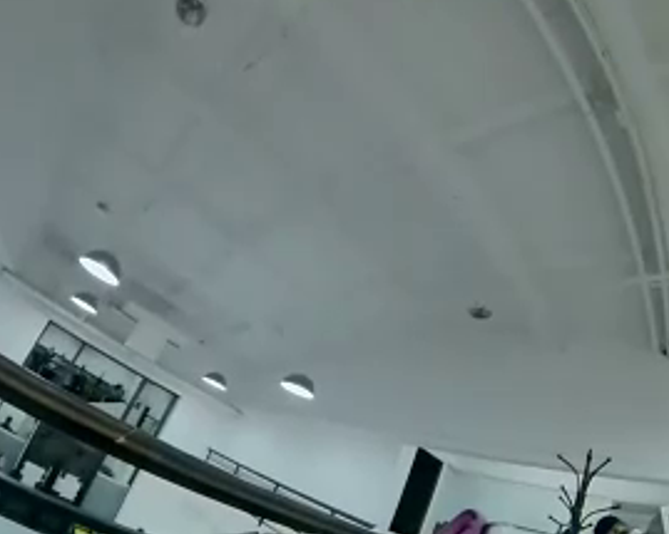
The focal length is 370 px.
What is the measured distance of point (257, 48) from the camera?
8.291ft

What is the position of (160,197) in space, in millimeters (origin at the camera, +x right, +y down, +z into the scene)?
(-1841, -805, 3822)

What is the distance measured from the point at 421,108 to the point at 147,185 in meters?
2.766

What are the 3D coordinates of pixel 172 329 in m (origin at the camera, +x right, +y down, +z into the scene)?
(-2.749, 1.010, 5.968)

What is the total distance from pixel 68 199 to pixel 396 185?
385.0 centimetres

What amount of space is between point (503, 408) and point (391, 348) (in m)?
1.497

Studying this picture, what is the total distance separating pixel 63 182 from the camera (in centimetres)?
375.5

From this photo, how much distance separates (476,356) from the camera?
14.142 feet

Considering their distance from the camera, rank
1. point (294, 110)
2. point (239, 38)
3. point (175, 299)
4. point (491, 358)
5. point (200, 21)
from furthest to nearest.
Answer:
point (175, 299) > point (491, 358) > point (294, 110) > point (239, 38) > point (200, 21)

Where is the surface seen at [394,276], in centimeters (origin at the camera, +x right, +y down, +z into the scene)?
(60.3, 9.3, 385.0)

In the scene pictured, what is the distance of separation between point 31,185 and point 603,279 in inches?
229.91

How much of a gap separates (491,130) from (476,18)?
0.741m

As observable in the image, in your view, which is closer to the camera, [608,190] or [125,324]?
[608,190]

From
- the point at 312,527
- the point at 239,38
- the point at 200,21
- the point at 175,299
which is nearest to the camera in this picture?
the point at 312,527

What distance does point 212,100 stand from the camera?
9.498 feet

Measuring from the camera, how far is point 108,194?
389.2 cm

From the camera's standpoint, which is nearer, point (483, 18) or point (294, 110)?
point (483, 18)

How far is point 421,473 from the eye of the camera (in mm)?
4740

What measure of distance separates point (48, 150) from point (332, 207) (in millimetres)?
2965

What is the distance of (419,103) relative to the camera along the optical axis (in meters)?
2.583

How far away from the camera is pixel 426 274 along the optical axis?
3.695 m

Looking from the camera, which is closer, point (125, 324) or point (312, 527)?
point (312, 527)

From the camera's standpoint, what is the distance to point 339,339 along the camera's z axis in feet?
15.836
